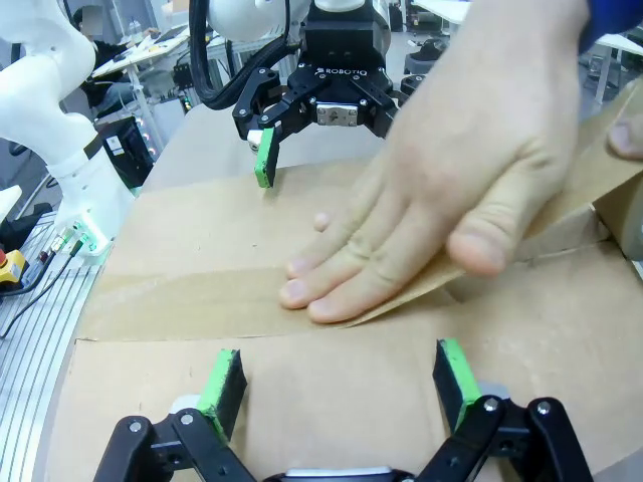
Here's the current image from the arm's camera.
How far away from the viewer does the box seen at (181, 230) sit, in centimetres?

approx. 25 cm

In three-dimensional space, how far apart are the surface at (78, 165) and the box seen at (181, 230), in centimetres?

approx. 42 cm

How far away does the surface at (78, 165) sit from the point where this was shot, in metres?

approx. 0.50 m

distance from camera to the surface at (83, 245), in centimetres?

approx. 58 cm

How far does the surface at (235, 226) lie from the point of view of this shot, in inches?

approx. 10 in

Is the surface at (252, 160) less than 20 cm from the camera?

no

